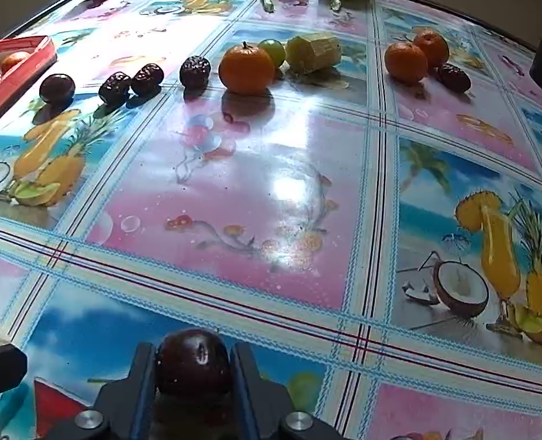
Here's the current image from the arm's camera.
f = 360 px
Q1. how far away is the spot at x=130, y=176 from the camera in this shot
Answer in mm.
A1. 182 millimeters

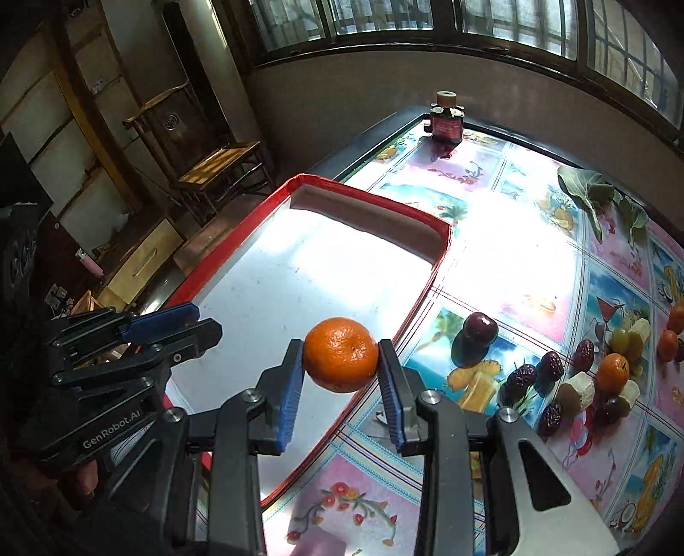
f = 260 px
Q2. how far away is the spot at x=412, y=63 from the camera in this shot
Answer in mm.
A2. 816 millimeters

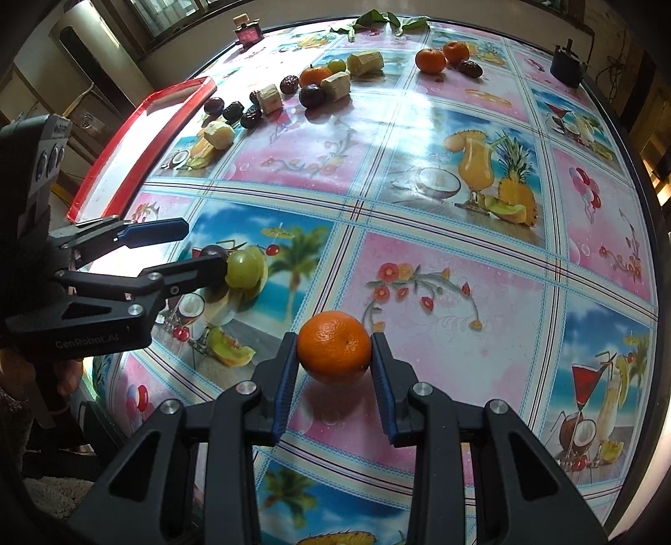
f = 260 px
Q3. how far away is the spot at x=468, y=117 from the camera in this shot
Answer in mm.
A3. 181 millimeters

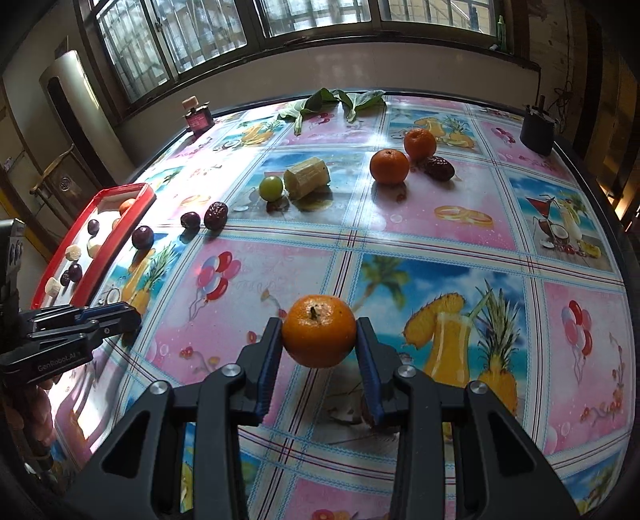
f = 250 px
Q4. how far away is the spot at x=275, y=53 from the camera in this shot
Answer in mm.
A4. 838 millimeters

